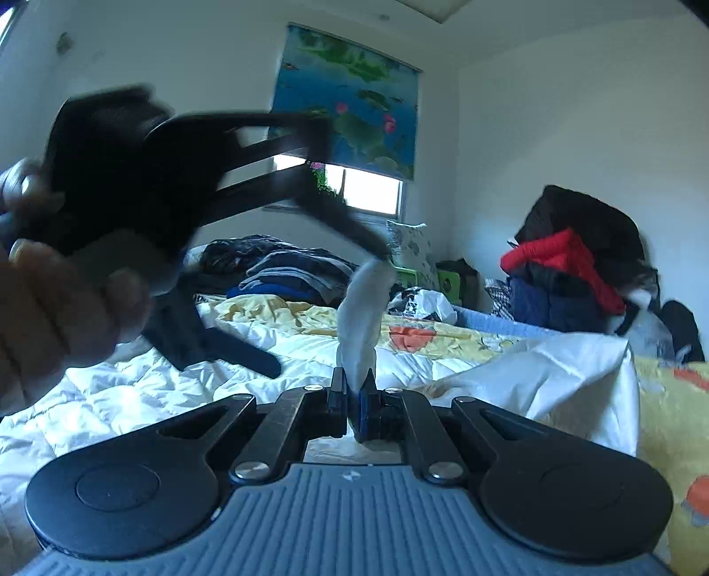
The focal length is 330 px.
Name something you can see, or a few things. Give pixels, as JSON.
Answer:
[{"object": "small white cloth", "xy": [361, 310]}, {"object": "window blind", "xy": [349, 97]}]

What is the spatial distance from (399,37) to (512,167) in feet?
5.023

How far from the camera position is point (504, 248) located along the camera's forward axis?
2.317 meters

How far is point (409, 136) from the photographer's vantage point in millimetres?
2475

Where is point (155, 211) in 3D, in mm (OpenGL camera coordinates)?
(-81, 35, -116)

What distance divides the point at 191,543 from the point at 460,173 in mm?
3073

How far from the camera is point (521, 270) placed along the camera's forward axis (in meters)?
1.492

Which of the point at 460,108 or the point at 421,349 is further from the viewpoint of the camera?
the point at 460,108

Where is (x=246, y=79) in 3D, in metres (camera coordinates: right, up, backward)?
(-0.720, 1.479, -1.815)

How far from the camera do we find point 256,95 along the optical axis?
6.169ft

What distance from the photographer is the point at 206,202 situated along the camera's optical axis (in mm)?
130

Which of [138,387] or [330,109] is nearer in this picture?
[138,387]

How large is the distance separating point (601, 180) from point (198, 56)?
277.8 centimetres

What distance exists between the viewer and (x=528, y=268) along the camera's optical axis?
1435 millimetres

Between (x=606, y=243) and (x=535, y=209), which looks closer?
(x=606, y=243)

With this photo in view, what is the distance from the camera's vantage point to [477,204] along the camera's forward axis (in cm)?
256.0

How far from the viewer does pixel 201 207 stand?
0.130 meters

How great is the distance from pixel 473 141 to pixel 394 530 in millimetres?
3058
